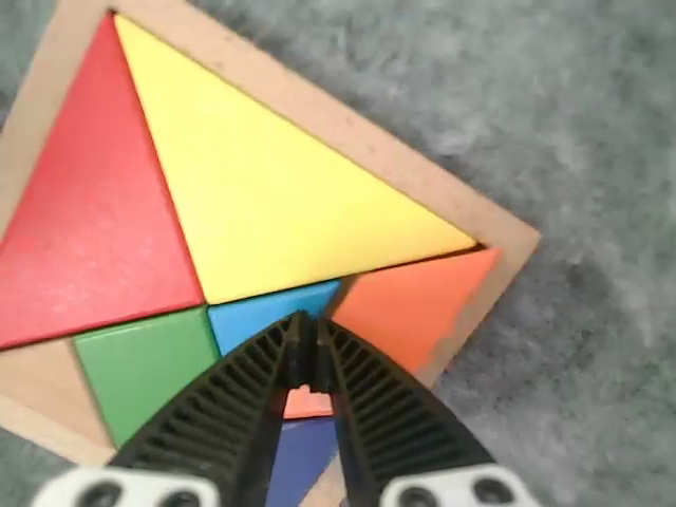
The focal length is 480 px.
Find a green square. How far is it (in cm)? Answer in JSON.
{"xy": [139, 361], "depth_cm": 13.1}
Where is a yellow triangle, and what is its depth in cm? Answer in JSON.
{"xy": [278, 211], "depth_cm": 12.0}
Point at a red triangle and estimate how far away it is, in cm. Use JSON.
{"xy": [95, 256], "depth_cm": 12.2}
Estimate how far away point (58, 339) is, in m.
0.13
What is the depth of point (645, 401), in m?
0.14
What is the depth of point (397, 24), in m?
0.11
